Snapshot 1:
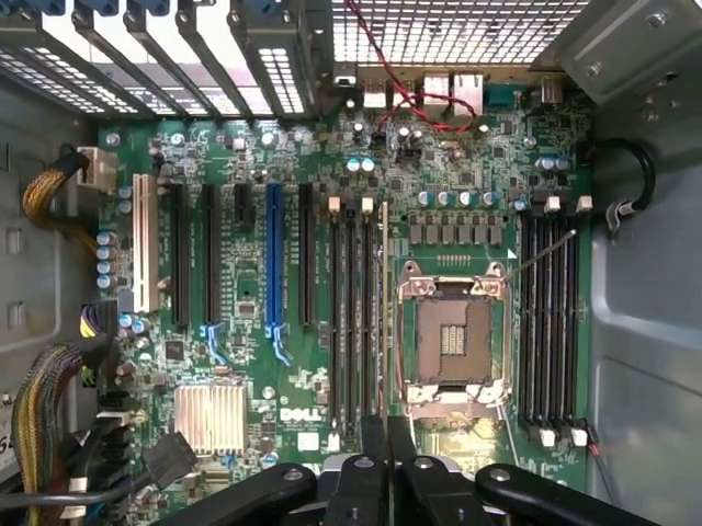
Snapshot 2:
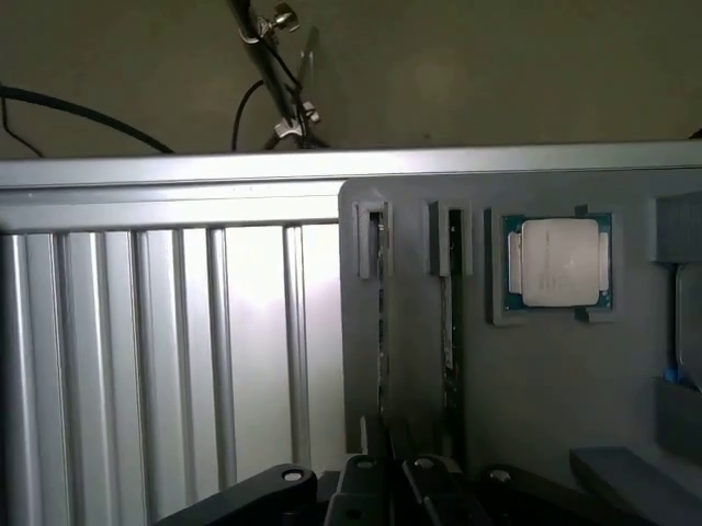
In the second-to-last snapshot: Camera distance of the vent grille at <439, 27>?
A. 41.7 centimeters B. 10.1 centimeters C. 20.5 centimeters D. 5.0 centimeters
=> C
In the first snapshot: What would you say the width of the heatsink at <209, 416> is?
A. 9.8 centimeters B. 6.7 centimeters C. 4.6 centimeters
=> C
